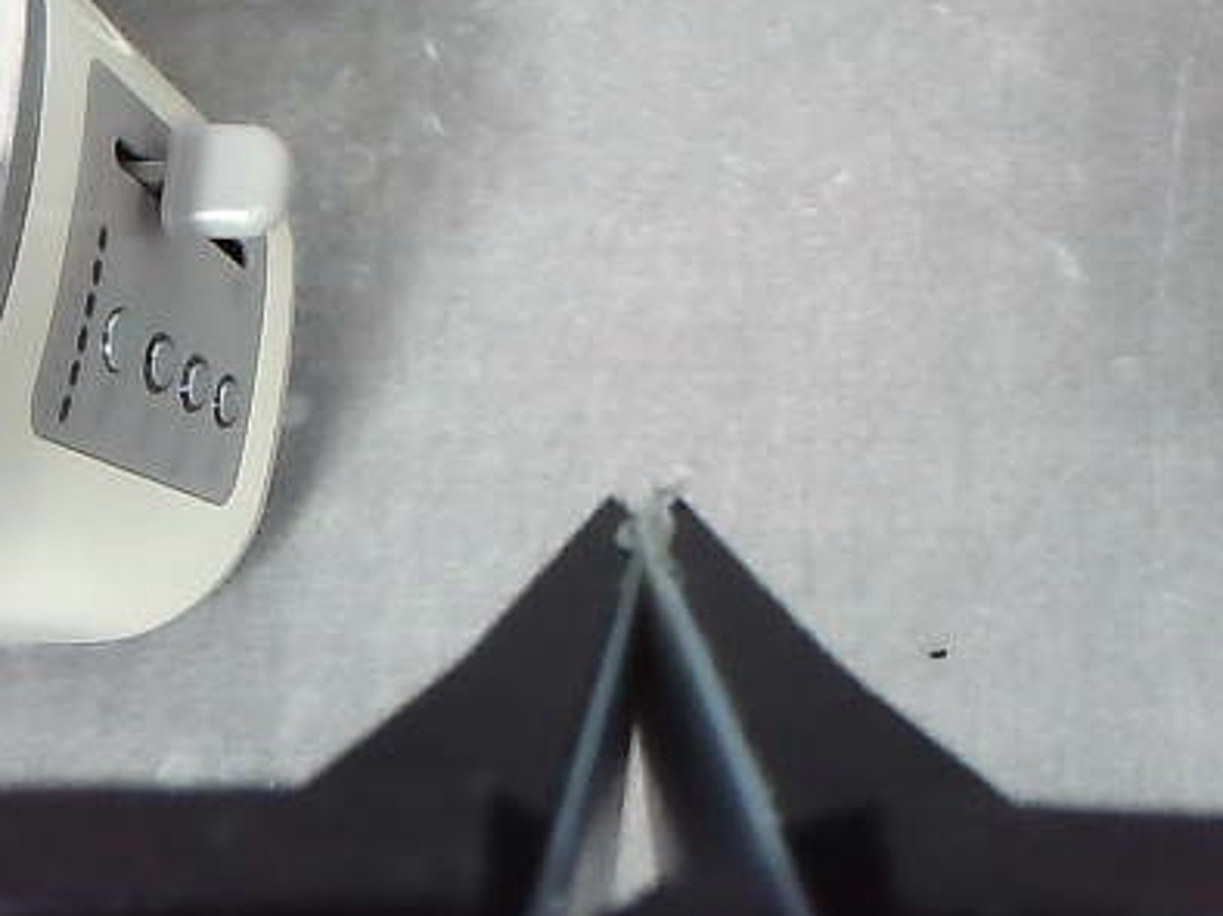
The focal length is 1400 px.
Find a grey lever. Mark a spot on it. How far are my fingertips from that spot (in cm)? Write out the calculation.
Where the fingertips would meet: pixel (665, 526), depth ≈ 13.4 cm
Grey lever: pixel (225, 175), depth ≈ 31.2 cm
Ahead = object depth - fingertip depth = 31.2 - 13.4 = 17.8 cm
Right of the fingertips ≈ -9.8 cm
Down from the fingertips ≈ -4.4 cm
Total distance = √(ahead² + right² + down²) = √(17.8² + (-9.8)² + (-4.4)²) = 20.8 cm
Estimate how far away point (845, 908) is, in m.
0.063
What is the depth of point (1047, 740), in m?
0.388
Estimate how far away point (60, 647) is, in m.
0.416
